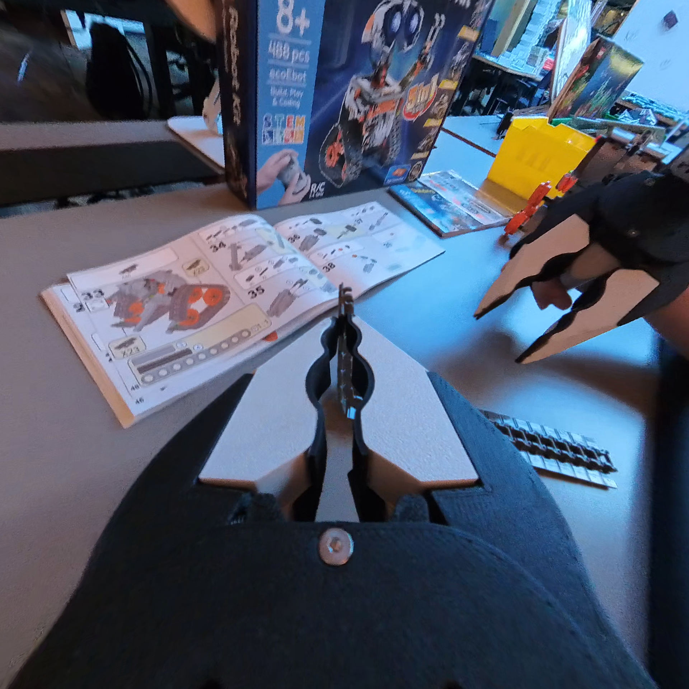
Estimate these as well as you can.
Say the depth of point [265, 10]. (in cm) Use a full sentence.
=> The camera sees point [265, 10] at a depth of 21.0 centimetres.
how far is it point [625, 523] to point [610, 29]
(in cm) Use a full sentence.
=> The direct distance between point [625, 523] and point [610, 29] works out to 711.5 centimetres.
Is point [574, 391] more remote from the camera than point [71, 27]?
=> no
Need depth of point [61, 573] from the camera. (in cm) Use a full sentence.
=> Seen from the camera, point [61, 573] lies at a depth of 12.1 centimetres.
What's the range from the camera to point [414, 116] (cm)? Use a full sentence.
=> The camera is separated from point [414, 116] by 38.0 centimetres.
